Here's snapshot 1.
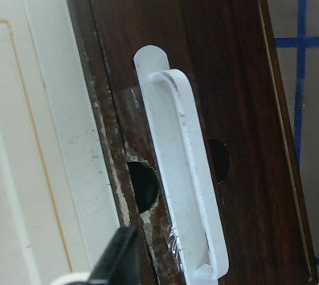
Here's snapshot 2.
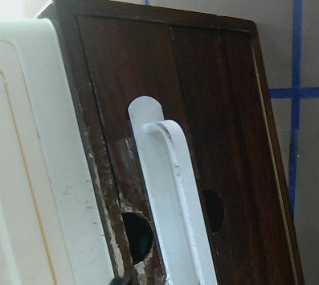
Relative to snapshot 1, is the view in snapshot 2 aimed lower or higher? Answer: higher
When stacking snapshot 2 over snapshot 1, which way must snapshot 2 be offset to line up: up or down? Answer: up
